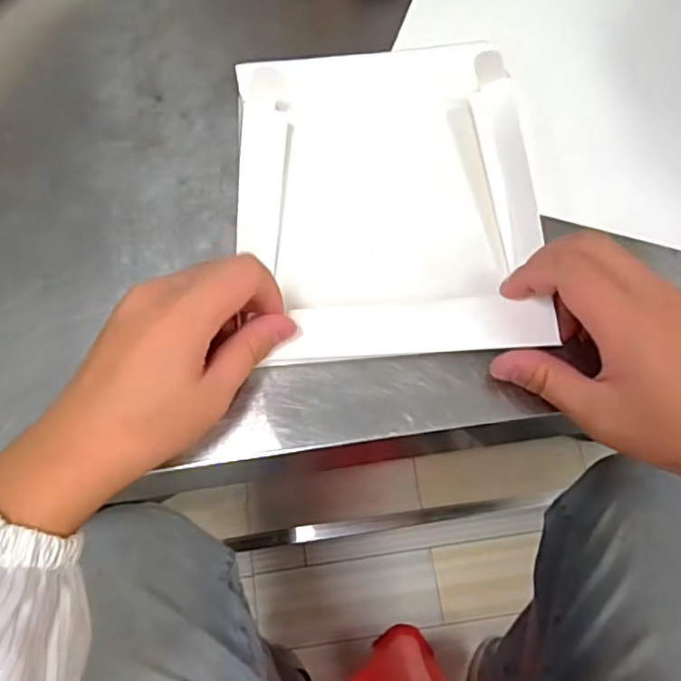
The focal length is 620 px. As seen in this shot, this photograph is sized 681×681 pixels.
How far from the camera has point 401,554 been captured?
1.091 meters

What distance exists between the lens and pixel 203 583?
512 mm

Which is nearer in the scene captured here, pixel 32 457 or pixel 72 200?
pixel 32 457

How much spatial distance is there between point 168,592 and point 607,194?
0.424 meters

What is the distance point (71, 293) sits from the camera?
0.376 m

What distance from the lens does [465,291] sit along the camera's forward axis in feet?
1.195

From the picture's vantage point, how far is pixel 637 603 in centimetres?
47.9

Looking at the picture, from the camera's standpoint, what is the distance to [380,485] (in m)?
1.120

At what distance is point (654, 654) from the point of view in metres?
0.454

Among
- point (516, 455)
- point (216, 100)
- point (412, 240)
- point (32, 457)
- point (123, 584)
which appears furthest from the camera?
point (516, 455)

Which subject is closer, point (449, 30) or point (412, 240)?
point (412, 240)

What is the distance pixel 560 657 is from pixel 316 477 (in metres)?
0.659

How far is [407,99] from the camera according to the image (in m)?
0.422

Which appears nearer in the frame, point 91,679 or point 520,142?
point 520,142

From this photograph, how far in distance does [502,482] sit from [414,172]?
0.747 metres

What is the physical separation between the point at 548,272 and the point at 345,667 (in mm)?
872

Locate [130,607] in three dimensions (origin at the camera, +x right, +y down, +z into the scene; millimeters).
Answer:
(-157, 200, 466)

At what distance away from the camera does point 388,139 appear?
1.361 ft

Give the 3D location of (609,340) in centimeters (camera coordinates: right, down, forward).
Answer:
(12.5, 0.0, 28.7)

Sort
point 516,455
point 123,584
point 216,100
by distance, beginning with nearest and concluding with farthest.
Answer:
1. point 216,100
2. point 123,584
3. point 516,455

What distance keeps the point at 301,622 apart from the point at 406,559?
212 millimetres

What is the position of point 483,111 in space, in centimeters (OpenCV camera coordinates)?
(9.1, -14.6, 39.7)

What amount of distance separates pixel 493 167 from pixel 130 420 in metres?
0.263
